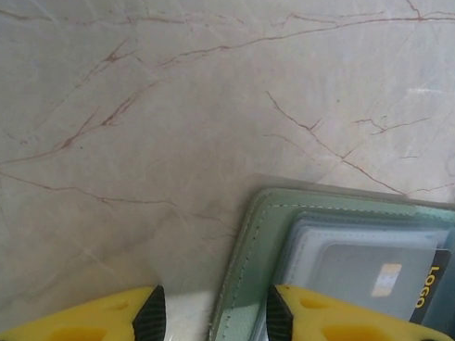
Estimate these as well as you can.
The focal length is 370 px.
(1) If we only count the gripper's forward direction, how far is the card holder @ column 243, row 276 from the fingertips? (Unit: centimeters)
Solution: 0.6
(2) Estimate the left/right move needed to align the gripper with the card holder @ column 243, row 276. (Unit: centimeters) Positive means right.
Solution: +0.8
